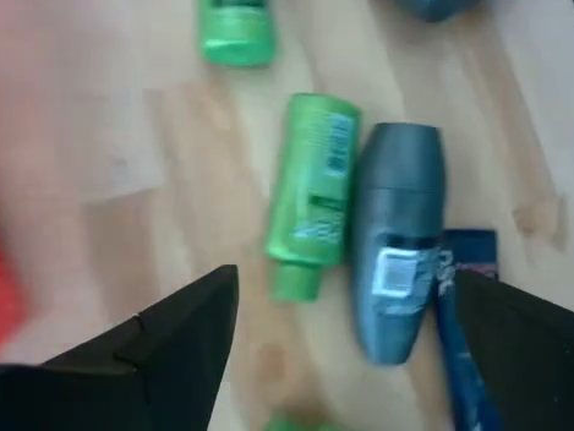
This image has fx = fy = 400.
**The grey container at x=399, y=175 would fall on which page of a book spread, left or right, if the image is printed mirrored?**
Left.

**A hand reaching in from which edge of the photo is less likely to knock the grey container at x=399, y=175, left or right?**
Left.

